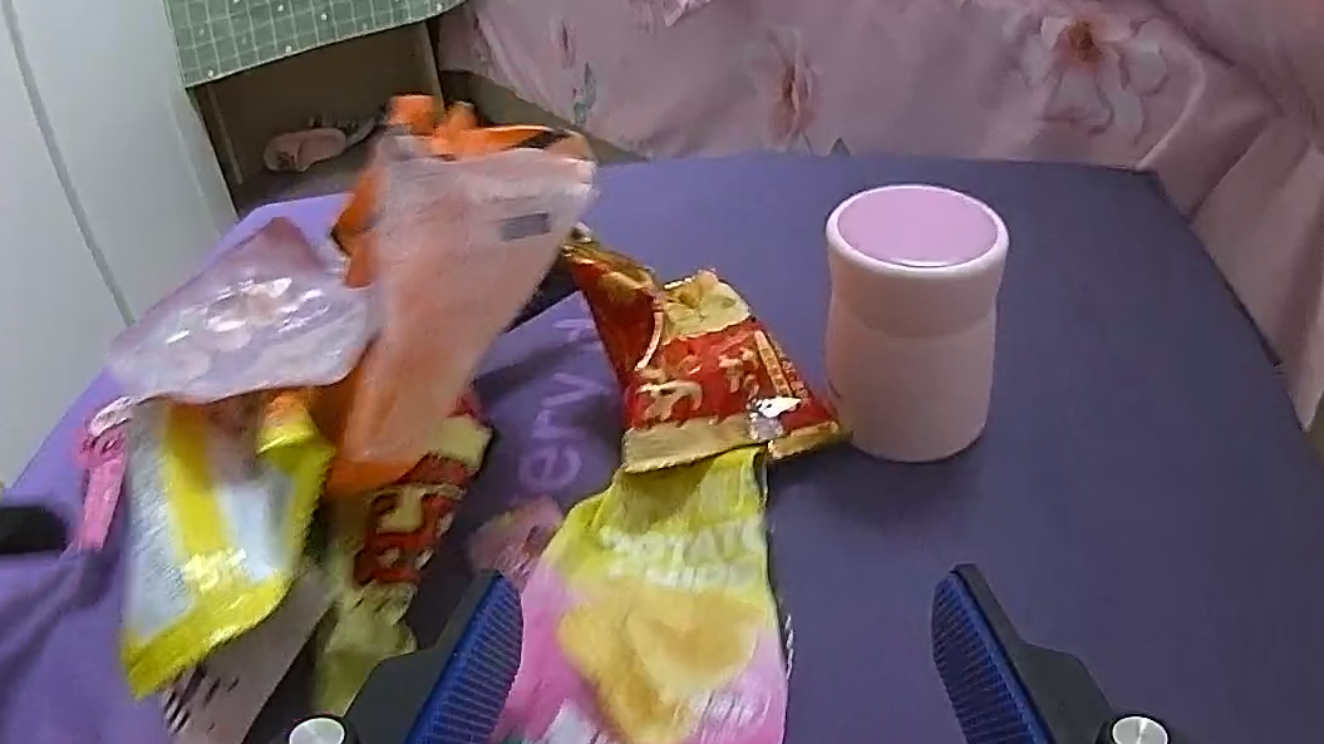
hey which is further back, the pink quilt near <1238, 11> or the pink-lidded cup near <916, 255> the pink quilt
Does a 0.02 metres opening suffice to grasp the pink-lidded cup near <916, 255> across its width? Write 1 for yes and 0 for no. 0
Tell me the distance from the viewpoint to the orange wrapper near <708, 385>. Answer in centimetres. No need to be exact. 21 centimetres
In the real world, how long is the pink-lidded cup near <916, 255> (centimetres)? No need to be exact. 8 centimetres
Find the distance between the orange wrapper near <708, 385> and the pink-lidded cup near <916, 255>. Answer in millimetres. 66 millimetres
